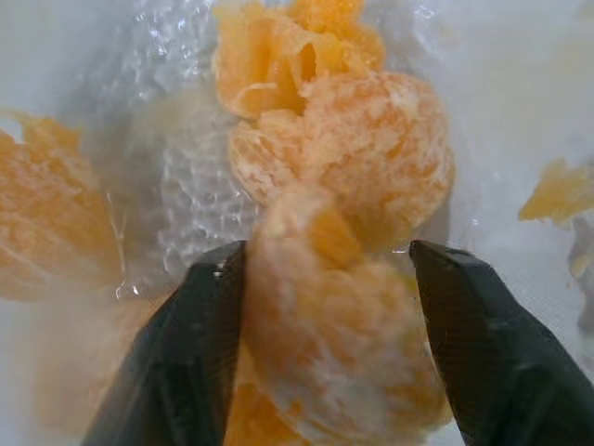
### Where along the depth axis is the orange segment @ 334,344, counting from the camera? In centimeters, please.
8 centimeters

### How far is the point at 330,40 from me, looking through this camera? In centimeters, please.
10 centimeters

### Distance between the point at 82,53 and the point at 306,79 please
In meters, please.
0.08 meters

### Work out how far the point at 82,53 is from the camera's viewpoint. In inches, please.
5 inches

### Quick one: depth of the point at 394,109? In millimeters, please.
94 millimeters

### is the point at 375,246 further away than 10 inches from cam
nope

